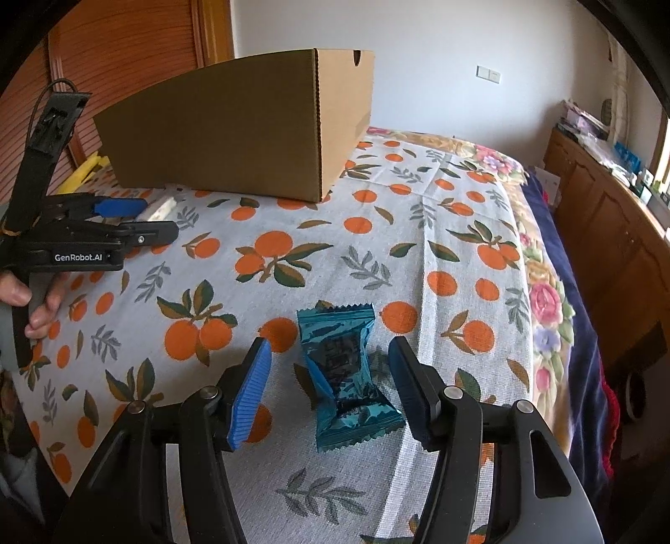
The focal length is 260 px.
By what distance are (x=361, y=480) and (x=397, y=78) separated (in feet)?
6.666

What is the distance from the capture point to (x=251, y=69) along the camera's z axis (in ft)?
0.411

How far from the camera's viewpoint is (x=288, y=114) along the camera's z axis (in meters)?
0.149

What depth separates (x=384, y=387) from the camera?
0.113 meters

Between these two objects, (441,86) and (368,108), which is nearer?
(368,108)

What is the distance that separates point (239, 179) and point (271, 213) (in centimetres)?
4.9

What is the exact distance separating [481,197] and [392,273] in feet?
0.506

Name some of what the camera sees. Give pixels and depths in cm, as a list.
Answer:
- tablecloth [418,234]: 18.2 cm

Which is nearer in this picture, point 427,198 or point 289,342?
point 289,342

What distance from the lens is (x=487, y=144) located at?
4.853ft

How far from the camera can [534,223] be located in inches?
23.94

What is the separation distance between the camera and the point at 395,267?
16.1 centimetres

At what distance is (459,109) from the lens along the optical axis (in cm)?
137.9

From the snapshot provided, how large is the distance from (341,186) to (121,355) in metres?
0.222

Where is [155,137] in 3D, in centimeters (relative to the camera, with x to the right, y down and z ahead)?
(-17.0, -13.8, 18.4)

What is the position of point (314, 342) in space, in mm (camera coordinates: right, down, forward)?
(-6, 30, 117)

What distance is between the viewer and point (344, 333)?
116 mm

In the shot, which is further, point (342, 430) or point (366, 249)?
point (366, 249)
